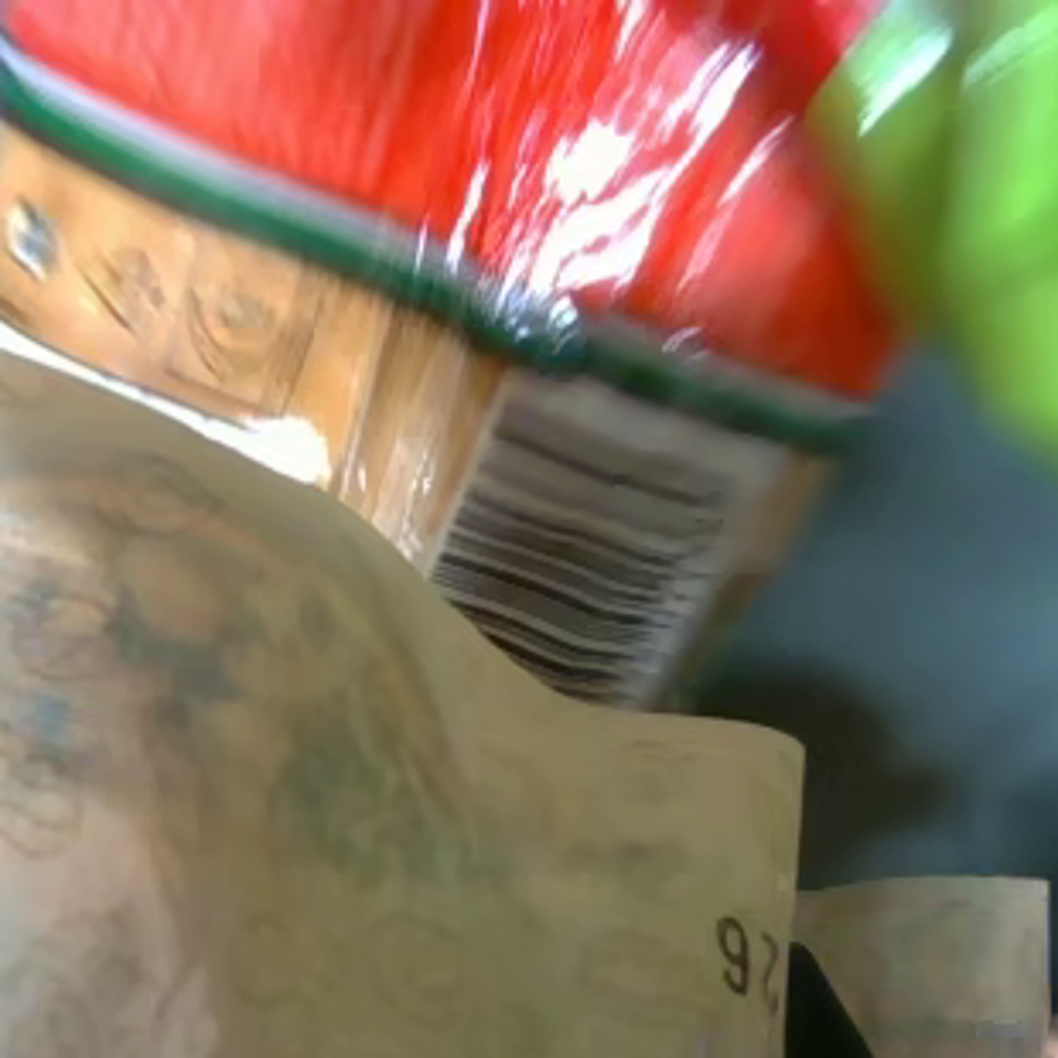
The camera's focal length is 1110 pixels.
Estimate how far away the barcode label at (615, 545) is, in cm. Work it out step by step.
Actual size ~ 2.5 cm
Edges: (466, 485), (718, 588)
Size in the image = sqrt((718 - 466)**2 + (588 - 485)**2) = 272 px
Depth = focal length * actual size / size in the image = 1110 * 2.5 / 272 = 10.2 cm
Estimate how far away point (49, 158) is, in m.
0.097
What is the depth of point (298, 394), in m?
0.097
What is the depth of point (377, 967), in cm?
6.5
